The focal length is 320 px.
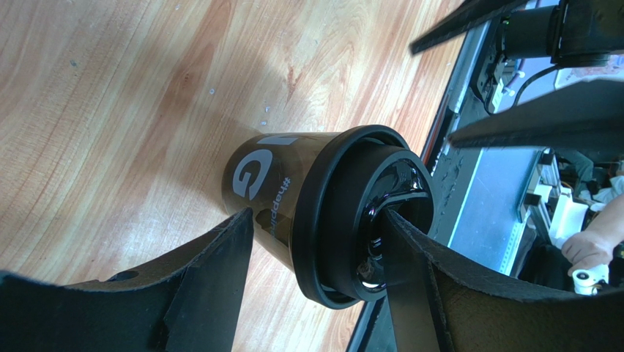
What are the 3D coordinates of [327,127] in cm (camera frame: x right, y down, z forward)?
(0.8, -4.2, 25.5)

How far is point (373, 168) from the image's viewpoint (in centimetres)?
12.2

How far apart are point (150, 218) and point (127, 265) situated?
1.08 inches

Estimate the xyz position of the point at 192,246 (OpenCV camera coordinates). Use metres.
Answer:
(-0.038, 0.021, 0.097)

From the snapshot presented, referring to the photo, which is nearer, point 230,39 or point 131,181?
point 131,181

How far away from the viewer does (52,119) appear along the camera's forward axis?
13.7 centimetres

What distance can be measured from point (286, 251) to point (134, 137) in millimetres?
100

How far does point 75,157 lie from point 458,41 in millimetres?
399

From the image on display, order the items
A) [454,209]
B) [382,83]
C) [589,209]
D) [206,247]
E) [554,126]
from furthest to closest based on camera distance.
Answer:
[589,209] → [454,209] → [382,83] → [554,126] → [206,247]

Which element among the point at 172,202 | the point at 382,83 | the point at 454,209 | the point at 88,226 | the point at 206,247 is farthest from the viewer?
the point at 454,209

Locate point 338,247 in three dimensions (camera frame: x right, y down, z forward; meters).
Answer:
(0.008, 0.025, 0.117)

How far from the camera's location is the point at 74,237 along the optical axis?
0.151 meters

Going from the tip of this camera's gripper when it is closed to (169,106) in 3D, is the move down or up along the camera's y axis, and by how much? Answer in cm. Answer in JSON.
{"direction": "up", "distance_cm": 5.7}

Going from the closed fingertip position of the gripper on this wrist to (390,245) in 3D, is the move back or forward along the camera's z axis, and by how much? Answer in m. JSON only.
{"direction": "back", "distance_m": 0.027}

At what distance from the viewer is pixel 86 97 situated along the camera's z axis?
0.143 meters

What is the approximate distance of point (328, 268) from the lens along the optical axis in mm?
121

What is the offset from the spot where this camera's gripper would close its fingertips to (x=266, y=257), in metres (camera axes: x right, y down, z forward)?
(-0.037, 0.040, 0.089)

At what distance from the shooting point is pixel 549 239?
0.979 meters

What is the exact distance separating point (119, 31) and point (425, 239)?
0.163m

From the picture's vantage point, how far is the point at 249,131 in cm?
20.6

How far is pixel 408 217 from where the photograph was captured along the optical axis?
6.03 inches

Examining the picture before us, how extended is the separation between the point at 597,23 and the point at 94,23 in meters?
0.469

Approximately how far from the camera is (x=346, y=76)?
0.848 feet

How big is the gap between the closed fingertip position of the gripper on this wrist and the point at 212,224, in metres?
0.084

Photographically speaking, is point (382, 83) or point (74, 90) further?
point (382, 83)

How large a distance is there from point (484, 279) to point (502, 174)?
1.979ft
